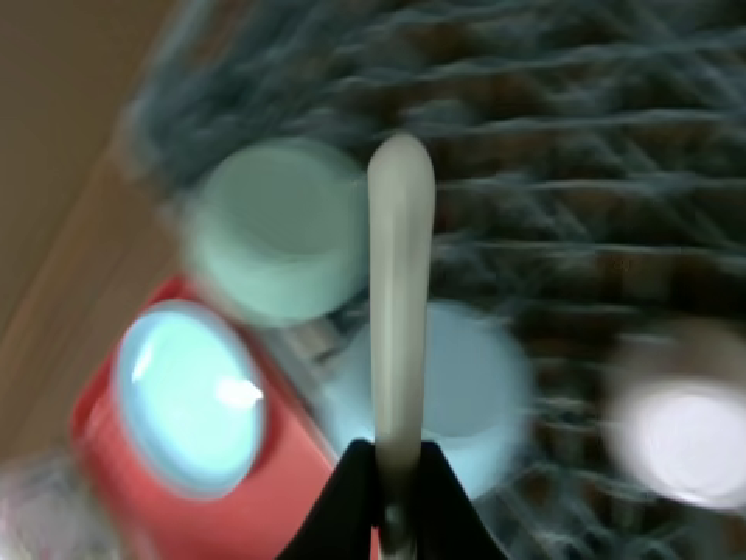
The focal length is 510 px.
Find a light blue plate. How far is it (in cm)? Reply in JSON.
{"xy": [187, 380], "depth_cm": 49.1}
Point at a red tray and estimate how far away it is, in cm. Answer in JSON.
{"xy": [238, 528], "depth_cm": 49.0}
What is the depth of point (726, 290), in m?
0.281
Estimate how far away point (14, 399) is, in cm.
64.5
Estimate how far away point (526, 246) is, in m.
0.326
